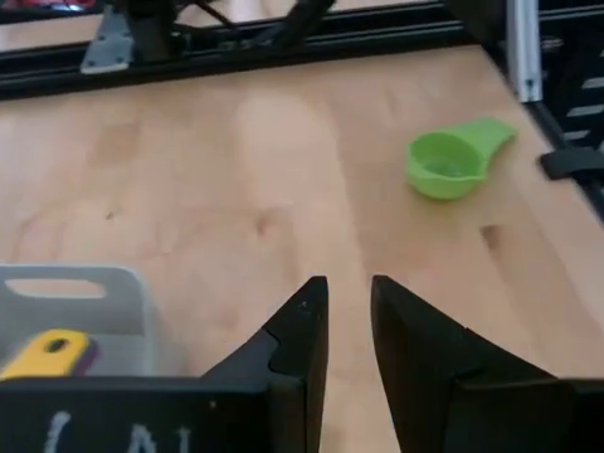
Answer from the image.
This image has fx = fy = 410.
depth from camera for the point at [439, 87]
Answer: 41.3 cm.
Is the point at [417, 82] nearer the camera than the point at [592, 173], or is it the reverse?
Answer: The point at [592, 173].
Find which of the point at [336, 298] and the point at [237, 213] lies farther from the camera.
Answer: The point at [237, 213].
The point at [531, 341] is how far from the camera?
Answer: 24.9 cm.
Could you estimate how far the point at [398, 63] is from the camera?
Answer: 44.4 cm.
